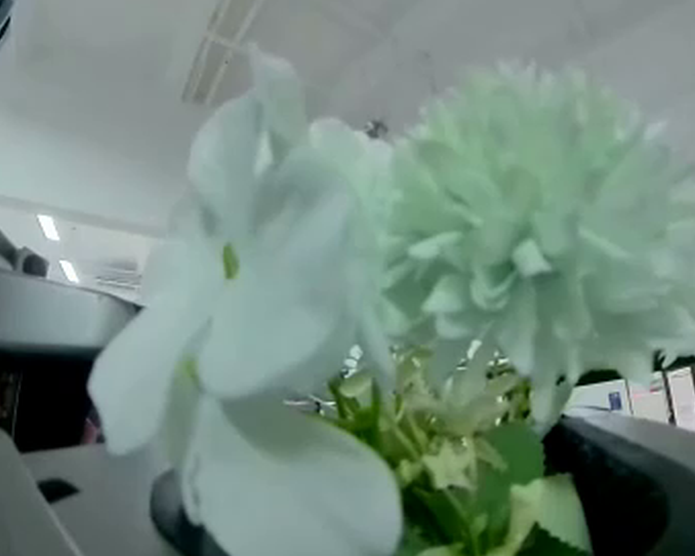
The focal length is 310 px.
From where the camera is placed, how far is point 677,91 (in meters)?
1.92

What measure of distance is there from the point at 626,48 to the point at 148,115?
4.55 m

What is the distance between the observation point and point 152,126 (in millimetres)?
2409

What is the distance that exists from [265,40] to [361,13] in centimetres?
82.5

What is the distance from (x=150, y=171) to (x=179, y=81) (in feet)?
2.61

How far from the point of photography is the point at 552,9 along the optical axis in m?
1.67

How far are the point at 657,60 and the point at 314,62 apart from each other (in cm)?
356.5

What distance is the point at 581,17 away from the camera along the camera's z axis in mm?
1653

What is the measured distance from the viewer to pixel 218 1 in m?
1.69

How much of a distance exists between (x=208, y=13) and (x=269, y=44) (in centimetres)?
59.8

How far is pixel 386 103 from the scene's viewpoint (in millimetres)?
2896

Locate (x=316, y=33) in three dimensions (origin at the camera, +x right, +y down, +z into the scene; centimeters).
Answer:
(-35.0, -198.7, 216.9)

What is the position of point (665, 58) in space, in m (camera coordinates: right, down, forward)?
(3.180, -2.325, 1.657)

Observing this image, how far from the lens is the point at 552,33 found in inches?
74.52

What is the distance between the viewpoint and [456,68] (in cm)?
243.1

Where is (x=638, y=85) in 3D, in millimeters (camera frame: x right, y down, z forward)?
(3142, -2184, 2079)

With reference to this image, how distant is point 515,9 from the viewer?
1765 mm
